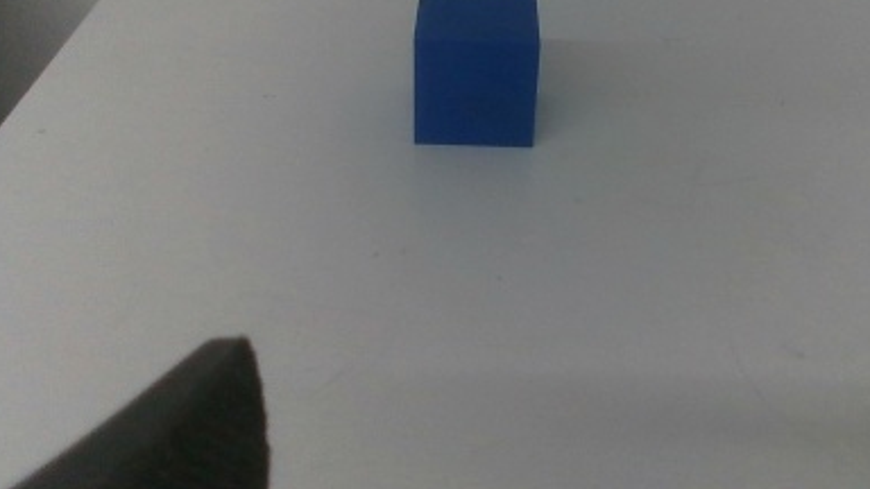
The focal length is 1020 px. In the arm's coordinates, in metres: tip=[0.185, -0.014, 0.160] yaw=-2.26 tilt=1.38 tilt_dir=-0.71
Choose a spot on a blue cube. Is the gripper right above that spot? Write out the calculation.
Blue cube: pixel (479, 66)
Going straight down, the gripper lands: below the picture
Error right in the picture ≈ -0.022 m
Error up in the picture ≈ 0.281 m
Picture right, in the arm's axes = (cos(yaw), sin(yaw)) = (cos(-2.26), sin(-2.26)) = (-0.636, -0.772)
Picture up, in the arm's axes = (-sin(yaw), cos(yaw)) = (0.772, -0.636)
Move = error right · picture right + error up · picture up = -0.022 · (-0.636, -0.772) + 0.281 · (0.772, -0.636) = (0.231, -0.162) m
New position = tip + move = (0.185, -0.014) + (0.231, -0.162) = (0.416, -0.176) m
Length of the move = √(0.231² + (-0.162)²) = 0.282 m
Lined up (within 0.02 m)? 0.282 ≥ 0.02, so no
